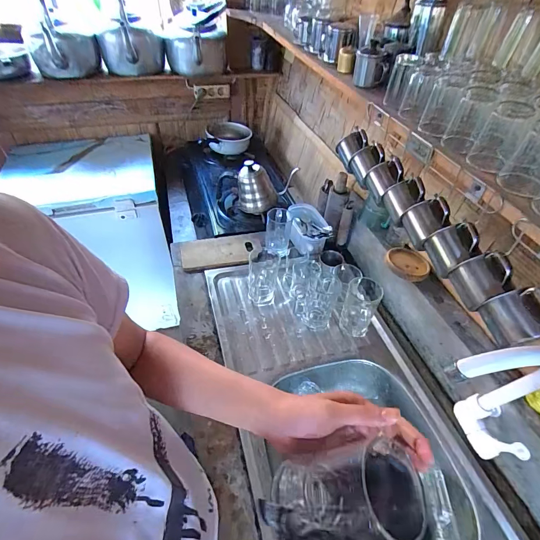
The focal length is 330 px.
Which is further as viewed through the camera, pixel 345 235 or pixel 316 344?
pixel 345 235

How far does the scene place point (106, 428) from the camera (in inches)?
10.26

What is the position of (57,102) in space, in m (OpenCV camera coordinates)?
(-0.775, -0.611, 1.196)

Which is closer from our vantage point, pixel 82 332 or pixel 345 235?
pixel 82 332

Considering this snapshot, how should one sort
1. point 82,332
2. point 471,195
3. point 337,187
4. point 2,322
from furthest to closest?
point 337,187 → point 471,195 → point 82,332 → point 2,322

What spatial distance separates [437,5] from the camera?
586 mm

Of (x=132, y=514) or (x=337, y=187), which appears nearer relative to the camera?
(x=132, y=514)

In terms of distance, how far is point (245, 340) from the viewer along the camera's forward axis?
0.746 meters

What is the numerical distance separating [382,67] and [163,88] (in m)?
0.943

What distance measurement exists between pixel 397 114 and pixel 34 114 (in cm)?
127.6

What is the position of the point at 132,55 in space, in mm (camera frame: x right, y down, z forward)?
(-446, -699, 1067)

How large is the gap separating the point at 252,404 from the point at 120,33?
117.1cm

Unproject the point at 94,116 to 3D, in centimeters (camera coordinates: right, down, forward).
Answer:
(-68.4, -59.8, 127.6)

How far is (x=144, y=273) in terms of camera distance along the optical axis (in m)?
1.234

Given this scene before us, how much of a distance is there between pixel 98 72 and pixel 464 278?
4.296ft

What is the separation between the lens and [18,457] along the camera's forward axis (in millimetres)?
196

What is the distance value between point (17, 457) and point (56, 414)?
31 millimetres

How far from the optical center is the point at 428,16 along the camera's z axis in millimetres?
612

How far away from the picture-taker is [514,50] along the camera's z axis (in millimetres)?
522

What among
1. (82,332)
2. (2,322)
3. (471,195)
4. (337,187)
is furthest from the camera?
(337,187)

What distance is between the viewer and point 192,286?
0.840m

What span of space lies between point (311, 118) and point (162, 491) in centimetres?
126.9

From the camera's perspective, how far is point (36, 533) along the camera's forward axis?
0.199 metres
